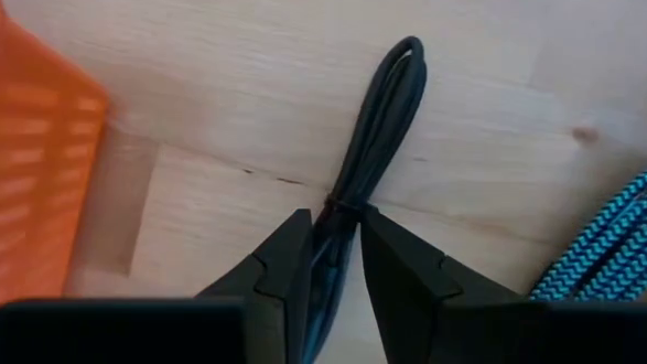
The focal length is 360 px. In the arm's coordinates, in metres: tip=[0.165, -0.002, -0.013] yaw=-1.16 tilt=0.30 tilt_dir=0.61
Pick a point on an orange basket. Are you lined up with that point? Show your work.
Orange basket: pixel (29, 100)
Going straight down, the gripper lands at: (340, 223)
Offset right in the image: about -0.068 m
Offset up in the image: about 0.034 m
Image right, in the arm's axes = (cos(yaw), sin(yaw)) = (cos(-1.16), sin(-1.16)) = (0.399, -0.917)
Image up, in the arm's axes = (-sin(yaw), cos(yaw)) = (0.917, 0.399)
Move = offset right * image right + offset up * image up = -0.068 * (0.399, -0.917) + 0.034 * (0.917, 0.399) = (0.004, 0.076) m
New position = tip + move = (0.165, -0.002) + (0.004, 0.076) = (0.169, 0.074) m
Length of the move = sqrt(0.004^2 + 0.076^2) = 0.076 m
Lined up (within 0.02 m)? 0.076 >= 0.02, so no
